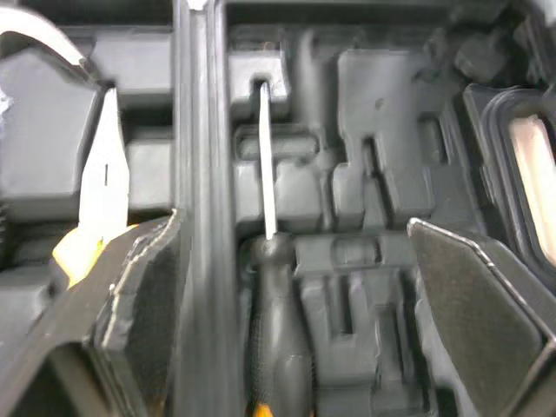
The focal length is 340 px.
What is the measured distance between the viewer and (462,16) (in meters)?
0.18

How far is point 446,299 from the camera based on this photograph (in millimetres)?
84

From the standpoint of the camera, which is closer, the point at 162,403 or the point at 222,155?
the point at 162,403

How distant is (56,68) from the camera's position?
13.6 centimetres

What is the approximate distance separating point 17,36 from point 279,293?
146mm

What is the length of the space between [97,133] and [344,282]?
11.4cm

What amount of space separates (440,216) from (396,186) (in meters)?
0.03

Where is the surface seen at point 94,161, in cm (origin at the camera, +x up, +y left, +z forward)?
(1.8, 6.9, 12.8)

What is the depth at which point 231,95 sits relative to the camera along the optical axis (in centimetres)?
14.3

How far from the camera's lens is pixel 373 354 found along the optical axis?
12.9 cm

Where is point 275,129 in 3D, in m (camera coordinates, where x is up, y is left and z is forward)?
(0.035, 0.001, 0.154)

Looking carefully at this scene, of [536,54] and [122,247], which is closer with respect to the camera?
[122,247]

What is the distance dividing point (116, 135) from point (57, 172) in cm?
2.5

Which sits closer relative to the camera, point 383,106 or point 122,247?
point 122,247

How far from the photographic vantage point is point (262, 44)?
0.540 ft

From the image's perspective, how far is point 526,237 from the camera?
0.489 feet

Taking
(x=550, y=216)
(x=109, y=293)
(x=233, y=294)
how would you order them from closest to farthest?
(x=109, y=293)
(x=233, y=294)
(x=550, y=216)

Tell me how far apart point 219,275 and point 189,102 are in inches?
2.72

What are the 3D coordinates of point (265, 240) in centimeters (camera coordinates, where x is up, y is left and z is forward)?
(-1.2, 0.5, 13.3)

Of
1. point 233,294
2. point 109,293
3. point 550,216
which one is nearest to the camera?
point 109,293

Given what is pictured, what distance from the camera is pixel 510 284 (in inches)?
2.52

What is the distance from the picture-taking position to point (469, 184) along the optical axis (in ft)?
0.52

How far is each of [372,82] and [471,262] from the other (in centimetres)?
11.5
